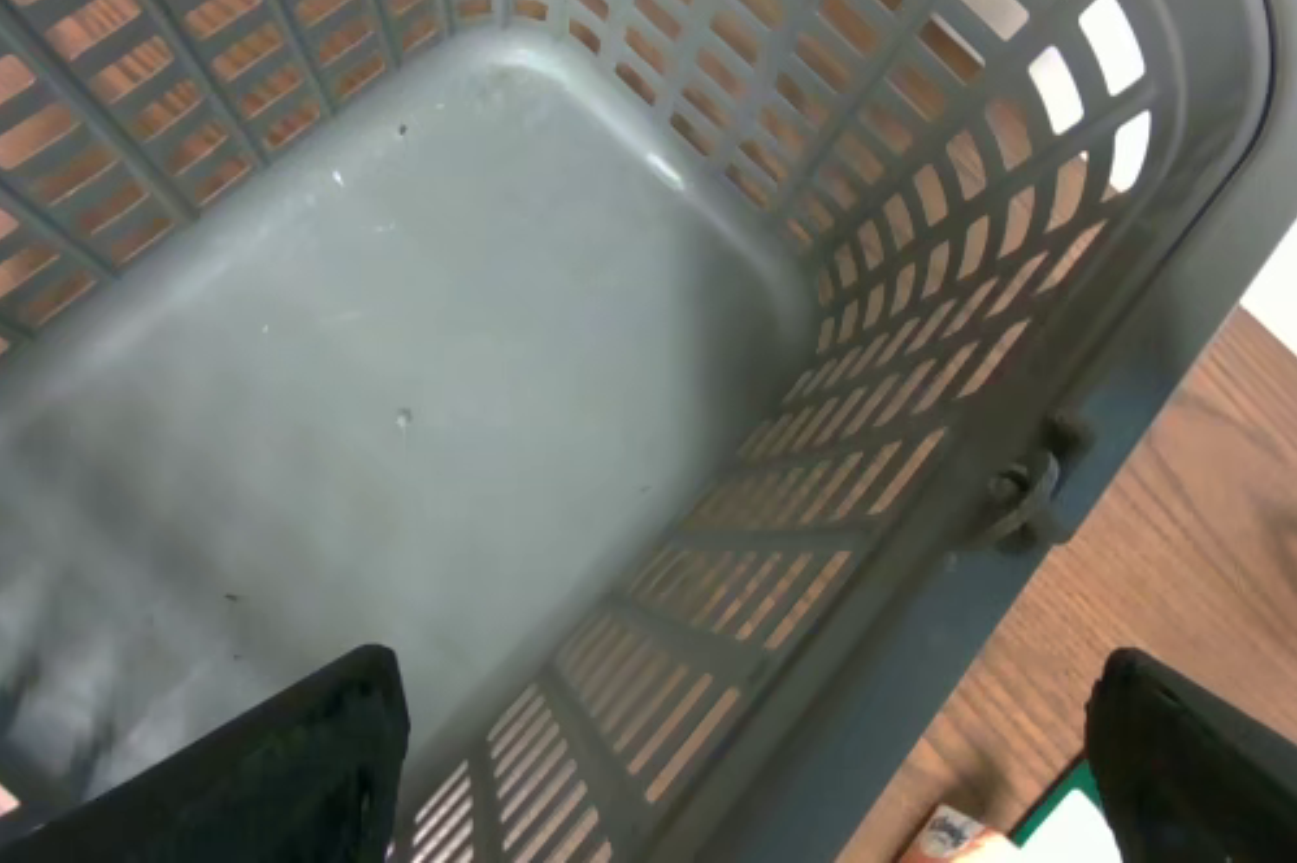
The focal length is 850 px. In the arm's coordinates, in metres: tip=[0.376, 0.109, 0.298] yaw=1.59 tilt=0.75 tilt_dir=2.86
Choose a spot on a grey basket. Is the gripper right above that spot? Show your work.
Grey basket: pixel (617, 393)
Spot straight below the gripper: (566, 637)
Error right in the picture ~ 0.018 m
Error up in the picture ~ 0.107 m
Picture right, in the arm's axes = (cos(yaw), sin(yaw)) = (cos(1.59), sin(1.59)) = (-0.019, 1.000)
Picture up, in the arm's axes = (-sin(yaw), cos(yaw)) = (-1.000, -0.019)
Move = error right * picture right + error up * picture up = 0.018 * (-0.019, 1.000) + 0.107 * (-1.000, -0.019) = (-0.107, 0.016) m
Goal = tip + move = (0.376, 0.109) + (-0.107, 0.016) = (0.269, 0.125) m
Length of the move = sqrt((-0.107)**2 + 0.016**2) = 0.108 m
Lined up (within 0.02 m)? 0.108 >= 0.02, so no
